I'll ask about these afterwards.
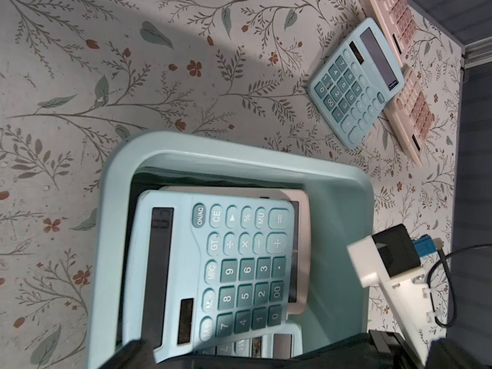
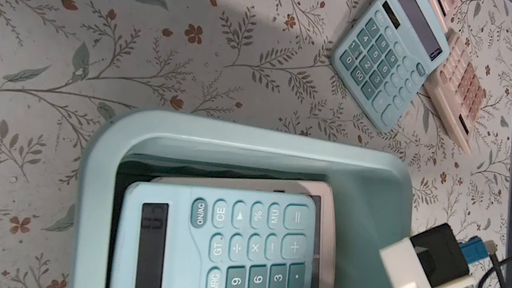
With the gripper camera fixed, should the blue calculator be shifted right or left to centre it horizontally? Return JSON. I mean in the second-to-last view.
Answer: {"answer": "left"}
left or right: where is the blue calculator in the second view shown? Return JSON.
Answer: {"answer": "right"}
